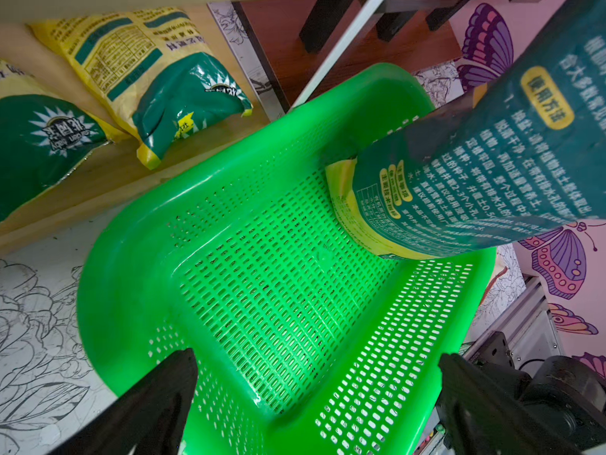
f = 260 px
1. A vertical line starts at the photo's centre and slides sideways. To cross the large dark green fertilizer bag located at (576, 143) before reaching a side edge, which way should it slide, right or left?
right
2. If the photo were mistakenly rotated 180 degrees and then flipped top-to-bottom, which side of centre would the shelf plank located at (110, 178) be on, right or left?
right
